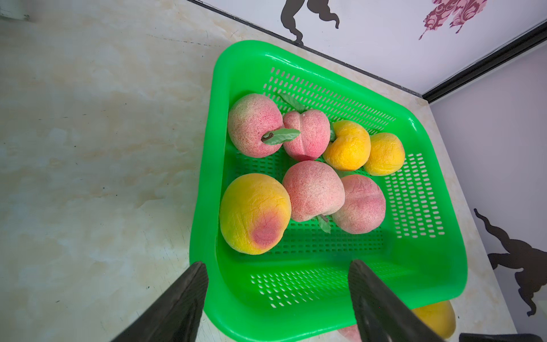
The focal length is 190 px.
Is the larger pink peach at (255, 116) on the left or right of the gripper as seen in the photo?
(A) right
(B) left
(B) left
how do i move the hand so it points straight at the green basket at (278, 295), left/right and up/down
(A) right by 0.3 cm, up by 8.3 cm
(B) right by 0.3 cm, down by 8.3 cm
(B) right by 0.3 cm, down by 8.3 cm
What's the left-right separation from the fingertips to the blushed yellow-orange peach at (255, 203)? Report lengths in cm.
left by 1.7 cm
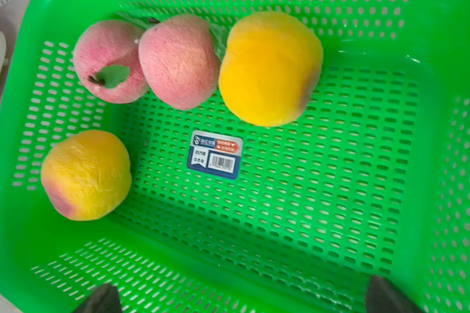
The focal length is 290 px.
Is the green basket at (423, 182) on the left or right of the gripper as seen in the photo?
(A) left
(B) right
(B) right
